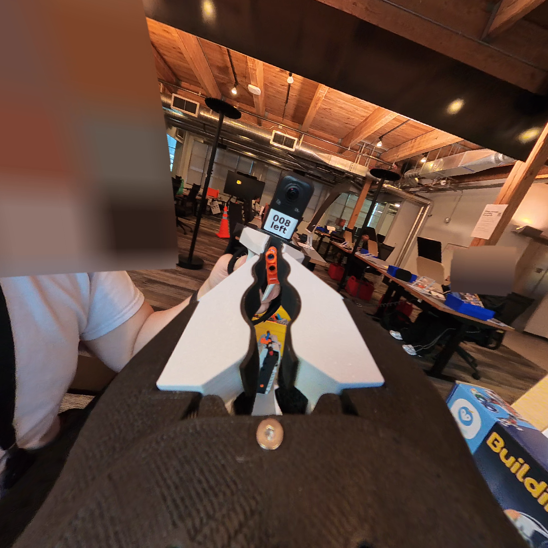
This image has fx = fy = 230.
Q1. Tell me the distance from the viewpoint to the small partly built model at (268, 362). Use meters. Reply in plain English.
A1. The small partly built model at (268, 362) lies at roughly 0.47 m from the camera.

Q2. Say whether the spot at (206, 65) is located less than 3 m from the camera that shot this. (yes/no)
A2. No.

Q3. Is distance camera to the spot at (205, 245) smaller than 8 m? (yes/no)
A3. Yes.

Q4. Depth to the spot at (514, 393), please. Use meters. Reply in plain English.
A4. From the lens, the spot at (514, 393) is about 2.49 m away.

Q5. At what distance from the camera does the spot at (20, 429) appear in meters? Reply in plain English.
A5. The distance between the camera and the spot at (20, 429) comes out to 0.26 m.

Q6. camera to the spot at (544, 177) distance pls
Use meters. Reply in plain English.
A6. The spot at (544, 177) is at a depth of 4.19 m.

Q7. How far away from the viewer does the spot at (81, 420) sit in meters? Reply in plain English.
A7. The estimated depth of the spot at (81, 420) from the camera is 0.32 m.

